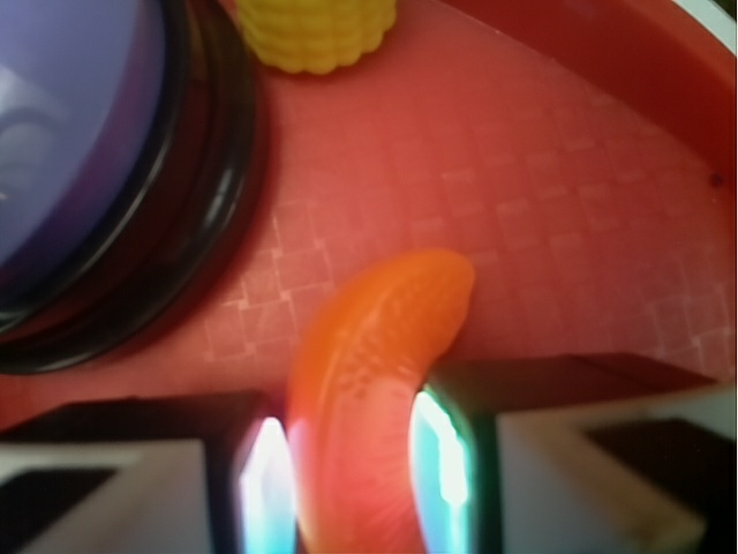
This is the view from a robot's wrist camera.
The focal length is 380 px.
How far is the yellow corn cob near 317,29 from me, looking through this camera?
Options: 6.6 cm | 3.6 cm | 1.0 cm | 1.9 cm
6.6 cm
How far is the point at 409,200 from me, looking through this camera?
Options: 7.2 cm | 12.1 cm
7.2 cm
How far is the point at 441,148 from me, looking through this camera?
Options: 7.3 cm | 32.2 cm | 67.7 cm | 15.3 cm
7.3 cm
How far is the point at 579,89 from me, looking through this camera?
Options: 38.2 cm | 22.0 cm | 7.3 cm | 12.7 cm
7.3 cm
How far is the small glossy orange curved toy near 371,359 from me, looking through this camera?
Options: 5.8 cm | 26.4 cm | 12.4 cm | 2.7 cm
5.8 cm
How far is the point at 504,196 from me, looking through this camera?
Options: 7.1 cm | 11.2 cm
7.1 cm
